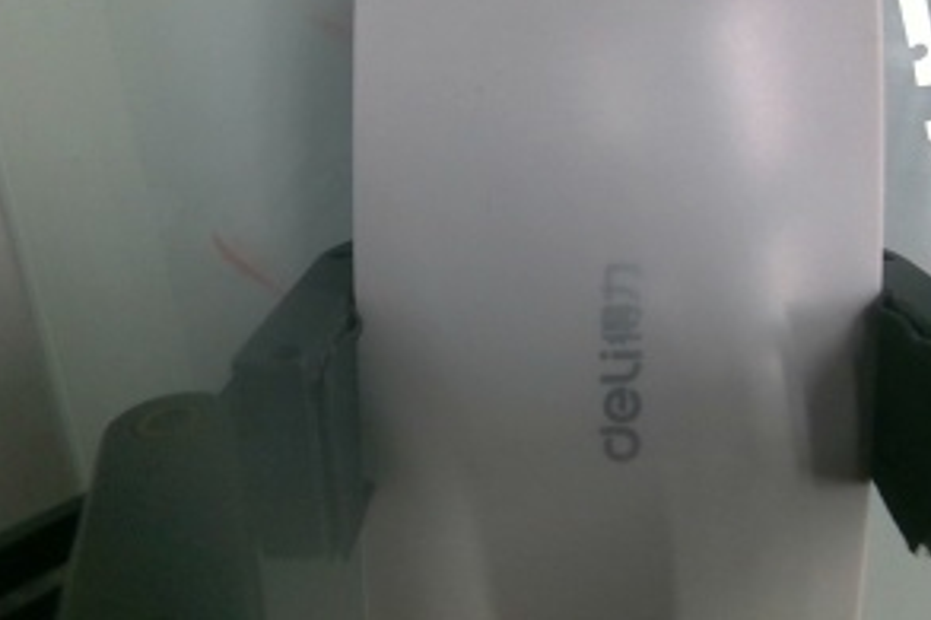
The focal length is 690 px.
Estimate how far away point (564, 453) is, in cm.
7.3
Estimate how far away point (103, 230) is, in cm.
10.8
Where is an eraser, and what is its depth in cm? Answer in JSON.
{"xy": [614, 176], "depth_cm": 7.1}
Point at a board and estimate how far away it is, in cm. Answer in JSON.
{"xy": [154, 62], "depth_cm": 10.6}
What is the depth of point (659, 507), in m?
0.075
